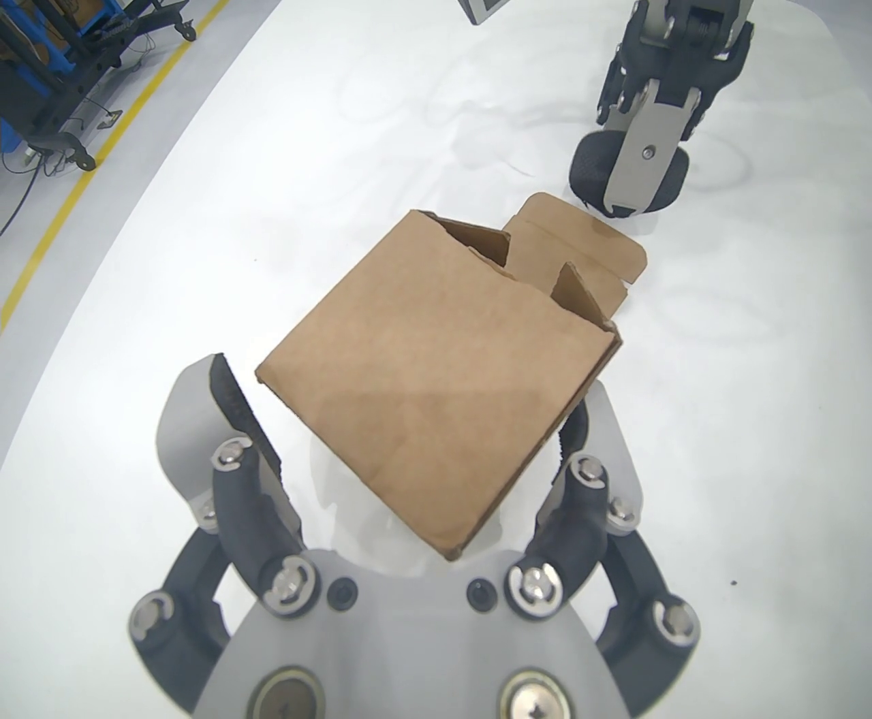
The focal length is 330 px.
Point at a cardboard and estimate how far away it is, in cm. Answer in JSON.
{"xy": [437, 368], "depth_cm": 9.4}
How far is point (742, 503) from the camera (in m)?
0.143
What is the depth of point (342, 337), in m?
0.101
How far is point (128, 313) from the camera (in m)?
0.217
